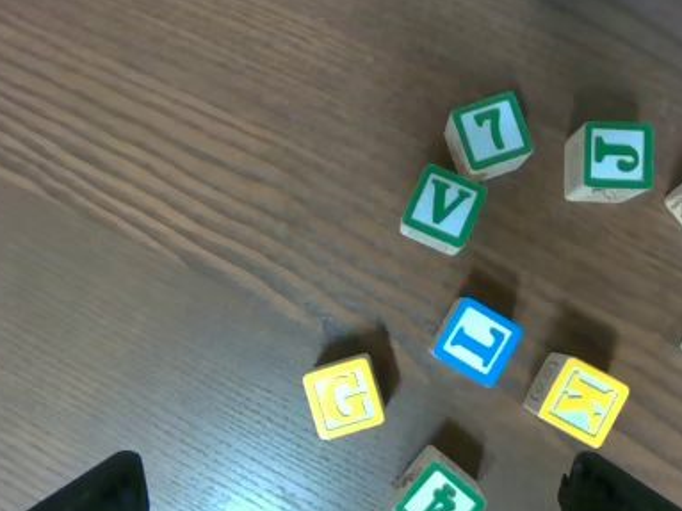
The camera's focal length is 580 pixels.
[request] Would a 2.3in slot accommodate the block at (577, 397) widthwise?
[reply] yes
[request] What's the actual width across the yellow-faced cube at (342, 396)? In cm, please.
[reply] 3.1cm
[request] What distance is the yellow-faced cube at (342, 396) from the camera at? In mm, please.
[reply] 255mm
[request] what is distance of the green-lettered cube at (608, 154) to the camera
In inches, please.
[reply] 10.0in
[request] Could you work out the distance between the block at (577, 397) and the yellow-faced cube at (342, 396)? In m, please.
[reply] 0.102m
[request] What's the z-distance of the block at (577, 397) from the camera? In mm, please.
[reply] 249mm
